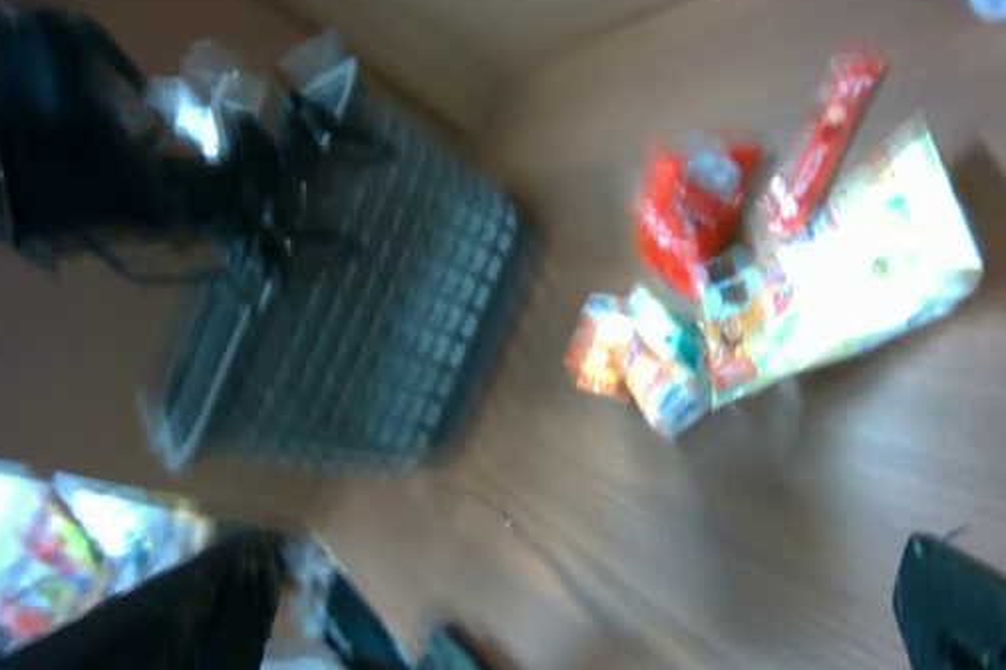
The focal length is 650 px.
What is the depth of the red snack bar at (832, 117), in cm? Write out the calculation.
Physical span: about 17.1 cm
Edges: (775, 235), (866, 51)
Apparent span = sqrt((866 - 775)^2 + (235 - 51)^2) = 205 px
Distance = focal length * physical span / apparent span = 650 * 17.1 / 205 = 54.2 cm
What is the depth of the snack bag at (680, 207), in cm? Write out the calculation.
Physical span: about 8.4 cm
Edges: (643, 195), (738, 226)
Apparent span = sqrt((738 - 643)^2 + (226 - 195)^2) = 100 px
Distance = focal length * physical span / apparent span = 650 * 8.4 / 100 = 54.6 cm
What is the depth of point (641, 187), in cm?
68.0
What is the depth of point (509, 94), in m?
1.01
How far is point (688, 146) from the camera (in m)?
0.65
